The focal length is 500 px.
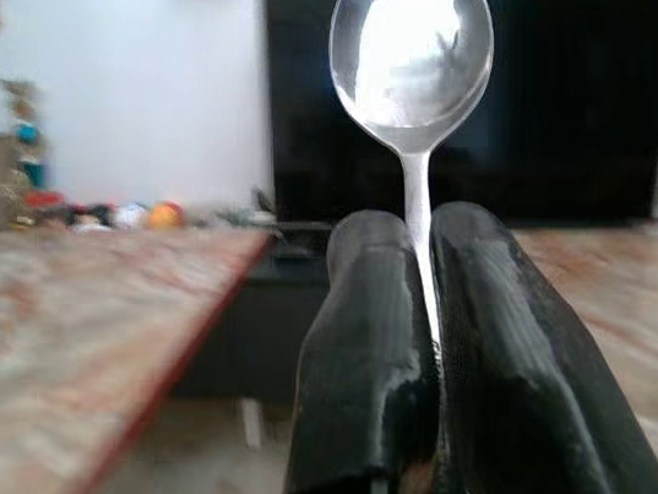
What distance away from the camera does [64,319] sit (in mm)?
575

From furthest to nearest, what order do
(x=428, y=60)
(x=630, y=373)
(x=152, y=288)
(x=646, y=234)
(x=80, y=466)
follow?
(x=646, y=234)
(x=152, y=288)
(x=630, y=373)
(x=80, y=466)
(x=428, y=60)

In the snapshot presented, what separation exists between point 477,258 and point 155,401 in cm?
40.6

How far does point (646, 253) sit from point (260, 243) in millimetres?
663

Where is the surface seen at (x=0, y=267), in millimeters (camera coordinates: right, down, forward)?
(-526, 33, 805)

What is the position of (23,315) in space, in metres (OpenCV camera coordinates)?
(-0.357, 0.080, 0.588)

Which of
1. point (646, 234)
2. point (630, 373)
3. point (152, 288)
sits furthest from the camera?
point (646, 234)

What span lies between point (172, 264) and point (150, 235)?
0.182m

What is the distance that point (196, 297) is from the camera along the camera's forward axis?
0.622m

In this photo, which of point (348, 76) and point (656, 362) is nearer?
point (348, 76)

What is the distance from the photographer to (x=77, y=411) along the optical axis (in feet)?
1.319

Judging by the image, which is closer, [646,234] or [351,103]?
[351,103]

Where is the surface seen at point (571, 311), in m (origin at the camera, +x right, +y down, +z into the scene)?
(0.035, 0.009, 0.069)

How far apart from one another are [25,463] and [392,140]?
36.6 centimetres

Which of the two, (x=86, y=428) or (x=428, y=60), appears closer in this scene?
(x=428, y=60)

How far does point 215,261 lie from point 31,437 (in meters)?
0.420

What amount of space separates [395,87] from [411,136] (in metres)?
0.012

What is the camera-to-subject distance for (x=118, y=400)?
0.414m

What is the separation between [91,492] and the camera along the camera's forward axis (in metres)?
0.323

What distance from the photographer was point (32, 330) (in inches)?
21.69

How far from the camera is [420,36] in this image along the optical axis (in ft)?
0.370

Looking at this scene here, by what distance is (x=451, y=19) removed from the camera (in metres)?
0.112

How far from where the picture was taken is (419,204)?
10.6 centimetres
